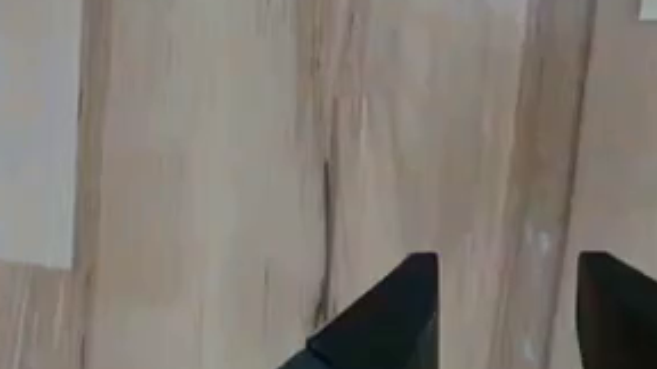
Is the spot at pixel [345, 345] nearer the camera than the spot at pixel [206, 137], or is it the reverse?
A: the spot at pixel [345, 345]
B: the spot at pixel [206, 137]

A

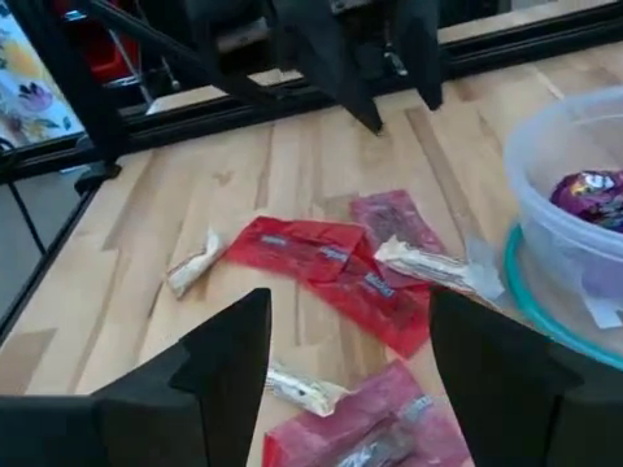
Is the spot at pixel [351, 266] nearer the camera than the spot at pixel [410, 47], or is it the reverse?
A: the spot at pixel [410, 47]
B: the spot at pixel [351, 266]

A

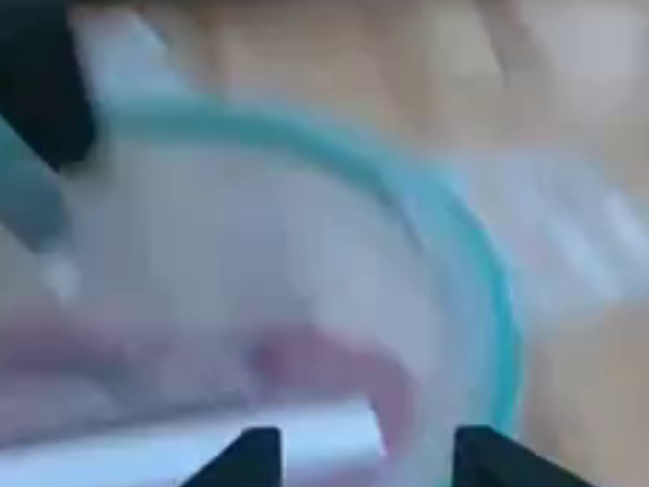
Is the spot at pixel [582, 310] nearer the camera than the spot at pixel [460, 140], or is it the reverse?
A: the spot at pixel [582, 310]
B: the spot at pixel [460, 140]

A

